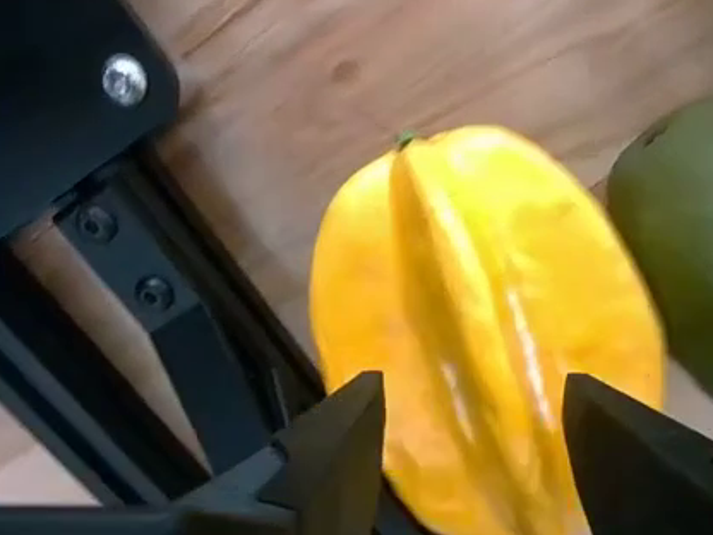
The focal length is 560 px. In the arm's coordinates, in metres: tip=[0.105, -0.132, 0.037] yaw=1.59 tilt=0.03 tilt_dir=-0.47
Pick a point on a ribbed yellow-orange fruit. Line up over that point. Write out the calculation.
Ribbed yellow-orange fruit: pixel (482, 299)
Where the gripper would land: (482, 380)
Gap right in the image ~ -0.001 m
Gap up in the image ~ 0.017 m
Image right, in the arm's axes = (cos(yaw), sin(yaw)) = (cos(1.59), sin(1.59)) = (-0.019, 1.000)
Image up, in the arm's axes = (-sin(yaw), cos(yaw)) = (-1.000, -0.019)
Move = gap right * image right + gap up * image up = -0.001 * (-0.019, 1.000) + 0.017 * (-1.000, -0.019) = (-0.017, -0.001) m
New position = tip + move = (0.105, -0.132) + (-0.017, -0.001) = (0.088, -0.133) m
Distance to move = sqrt((-0.017)**2 + (-0.001)**2) = 0.017 m
Lined up already (within 0.02 m)? 0.017 < 0.02, so yes
